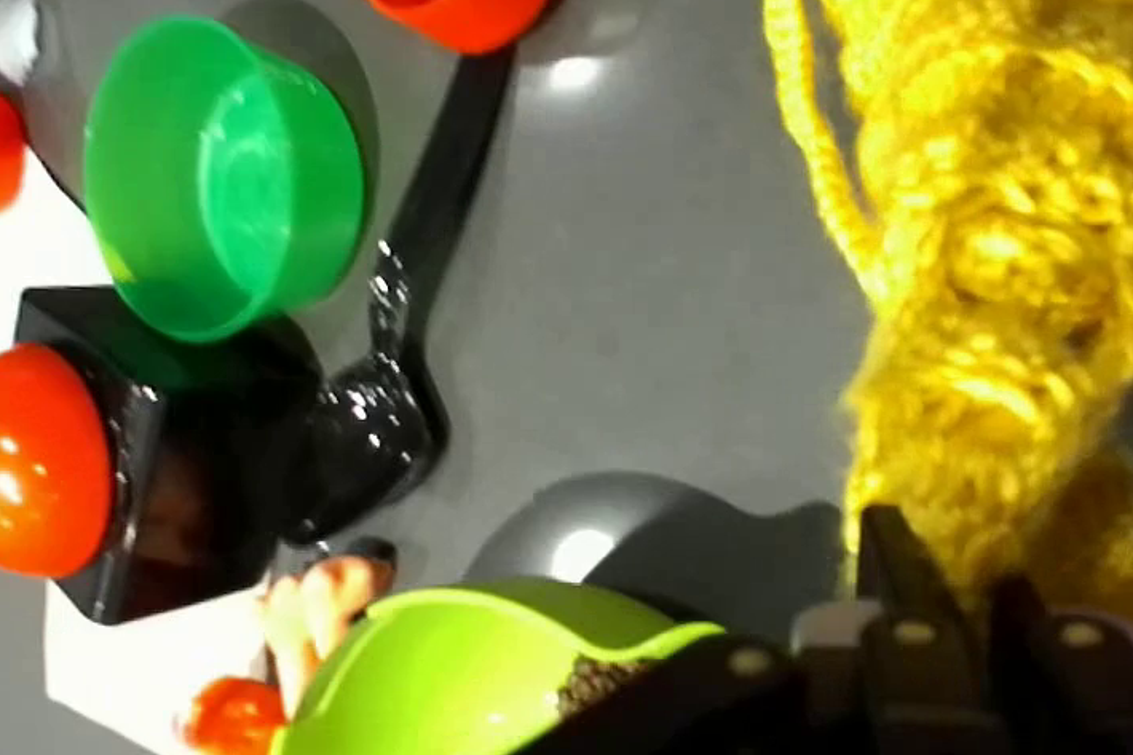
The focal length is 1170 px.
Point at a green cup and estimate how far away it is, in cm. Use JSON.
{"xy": [224, 158], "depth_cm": 48.3}
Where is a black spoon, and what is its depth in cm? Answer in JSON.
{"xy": [374, 441], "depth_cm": 43.8}
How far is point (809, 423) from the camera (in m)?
0.370
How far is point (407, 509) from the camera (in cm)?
46.6
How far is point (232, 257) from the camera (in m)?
0.490
